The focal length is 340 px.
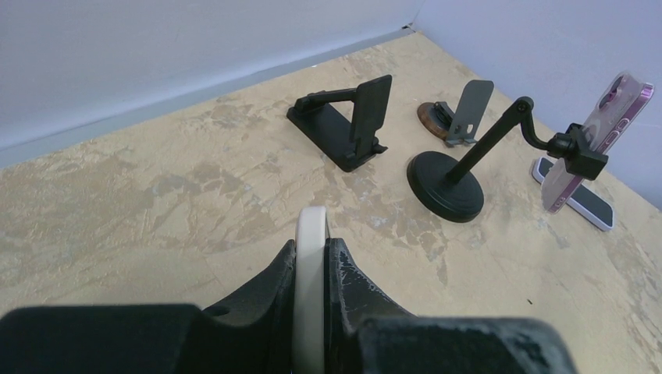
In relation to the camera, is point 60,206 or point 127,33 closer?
point 60,206

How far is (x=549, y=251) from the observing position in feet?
1.510

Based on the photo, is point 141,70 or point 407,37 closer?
point 141,70

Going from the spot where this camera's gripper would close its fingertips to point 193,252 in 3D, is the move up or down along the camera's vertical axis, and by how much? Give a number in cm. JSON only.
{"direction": "down", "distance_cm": 2.7}

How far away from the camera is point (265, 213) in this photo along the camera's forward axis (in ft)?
1.074

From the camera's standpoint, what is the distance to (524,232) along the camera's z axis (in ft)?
1.526

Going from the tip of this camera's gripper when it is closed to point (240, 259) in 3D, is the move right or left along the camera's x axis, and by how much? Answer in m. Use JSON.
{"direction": "left", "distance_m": 0.074}

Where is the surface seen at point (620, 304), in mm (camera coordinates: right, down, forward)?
(383, 154, 447)

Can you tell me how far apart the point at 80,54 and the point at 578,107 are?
883 mm

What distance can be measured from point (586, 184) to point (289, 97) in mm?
582

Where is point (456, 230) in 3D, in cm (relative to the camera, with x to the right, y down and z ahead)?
(14.9, 4.9, 41.4)

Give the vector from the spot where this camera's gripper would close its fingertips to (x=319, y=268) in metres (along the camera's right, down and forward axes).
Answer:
(0.002, 0.004, -0.025)

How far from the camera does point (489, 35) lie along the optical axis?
774 millimetres

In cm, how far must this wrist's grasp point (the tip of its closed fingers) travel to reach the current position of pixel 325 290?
3.7

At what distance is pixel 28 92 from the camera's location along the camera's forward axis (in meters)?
0.271

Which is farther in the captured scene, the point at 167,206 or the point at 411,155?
the point at 411,155

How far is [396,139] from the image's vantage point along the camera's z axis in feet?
1.601

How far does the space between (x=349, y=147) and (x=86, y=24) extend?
10.84 inches

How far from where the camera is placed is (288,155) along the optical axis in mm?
386

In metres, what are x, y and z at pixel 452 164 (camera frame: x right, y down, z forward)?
(0.163, -0.036, 0.470)

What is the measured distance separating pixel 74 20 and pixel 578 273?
2.039 feet

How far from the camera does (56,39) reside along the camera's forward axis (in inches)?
10.20

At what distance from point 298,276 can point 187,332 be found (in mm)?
82

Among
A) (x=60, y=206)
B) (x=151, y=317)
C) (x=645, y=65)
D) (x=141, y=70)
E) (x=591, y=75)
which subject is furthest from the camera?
(x=591, y=75)

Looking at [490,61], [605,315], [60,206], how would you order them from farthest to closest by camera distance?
[490,61] > [605,315] > [60,206]

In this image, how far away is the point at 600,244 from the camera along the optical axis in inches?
20.51

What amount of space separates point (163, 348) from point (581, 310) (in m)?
0.514
